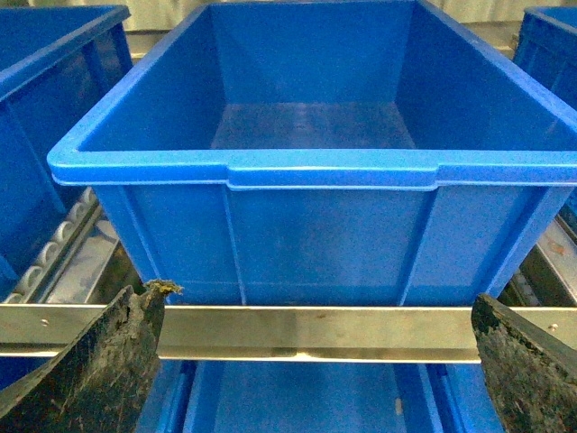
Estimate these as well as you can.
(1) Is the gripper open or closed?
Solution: Open
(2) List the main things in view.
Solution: Blue bins, metal rack rails, two gripper fingers
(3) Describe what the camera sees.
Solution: An empty blue plastic bin sits on a metal rack, with parts of other blue bins to its left, right and below. A metal bar runs across the rack in front of the bin. Two dark, rough-textured gripper fingers reach in from the lower corners.
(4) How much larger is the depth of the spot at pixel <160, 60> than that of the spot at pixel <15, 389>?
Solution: Around 28.8 cm
